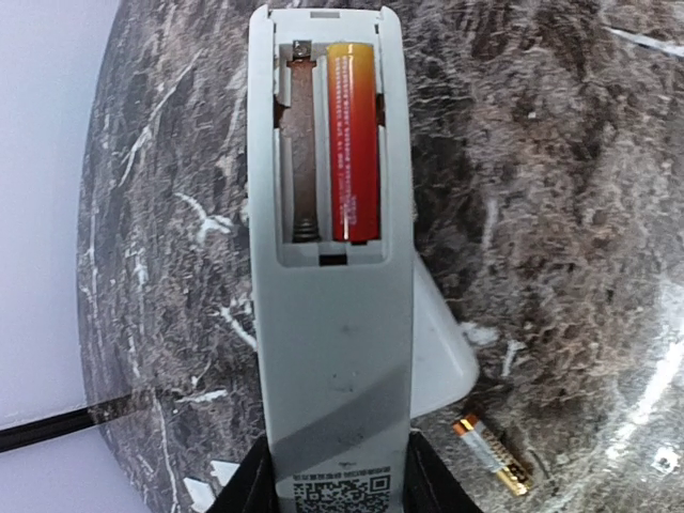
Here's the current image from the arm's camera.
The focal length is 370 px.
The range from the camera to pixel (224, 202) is 0.212 m.
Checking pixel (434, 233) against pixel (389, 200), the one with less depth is pixel (389, 200).
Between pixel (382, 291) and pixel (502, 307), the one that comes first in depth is pixel (382, 291).
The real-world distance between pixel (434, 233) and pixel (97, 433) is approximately 0.734 m.
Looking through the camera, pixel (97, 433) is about 0.553 m away.
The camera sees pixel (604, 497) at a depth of 0.095 m.
